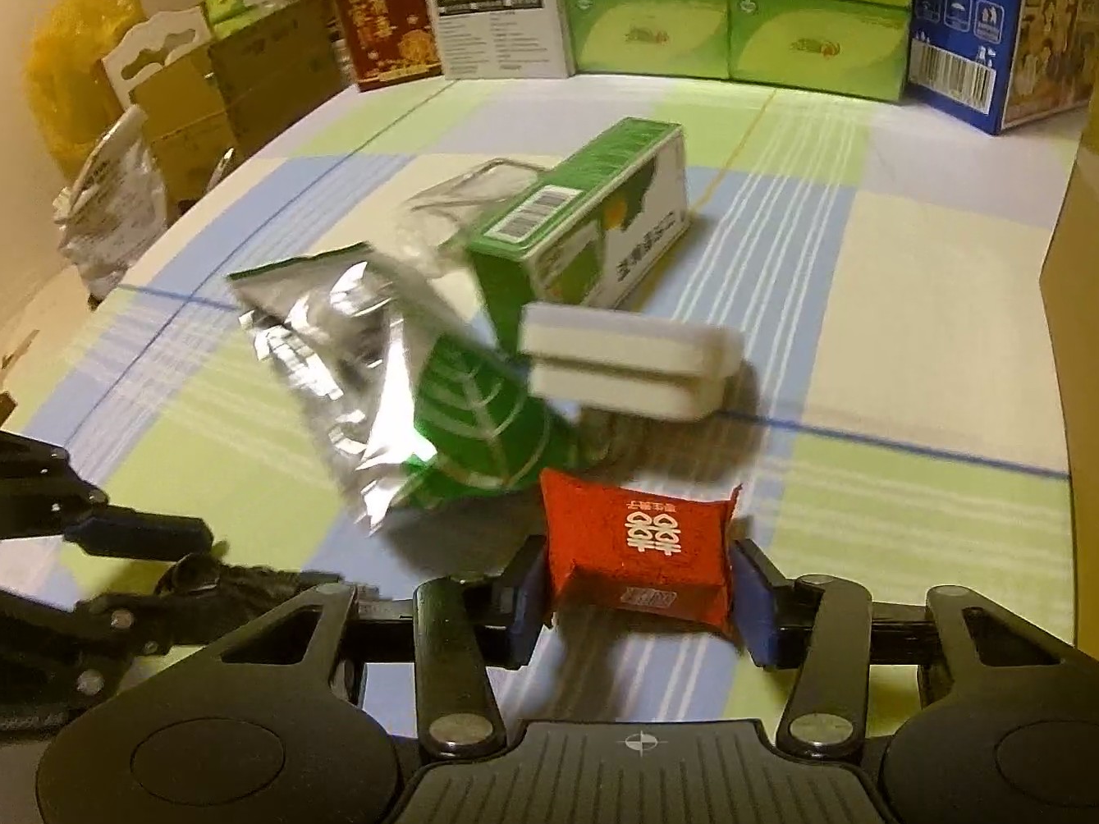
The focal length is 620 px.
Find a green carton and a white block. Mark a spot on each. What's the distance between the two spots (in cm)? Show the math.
Green carton: at (585, 232), depth ≈ 21.4 cm
White block: at (634, 363), depth ≈ 16.9 cm
Gap in the image plane ≈ 5.3 cm
Depth gap = 21.4 - 16.9 = 4.5 cm
Straight-line distance = sqrt(gap in the image plane^2 + depth gap^2) = sqrt(5.3^2 + 4.5^2) = 7.0 cm
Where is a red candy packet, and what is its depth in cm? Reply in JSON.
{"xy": [638, 548], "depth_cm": 13.3}
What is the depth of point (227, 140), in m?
0.854
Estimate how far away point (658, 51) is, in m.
0.417
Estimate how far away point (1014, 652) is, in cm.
7.1
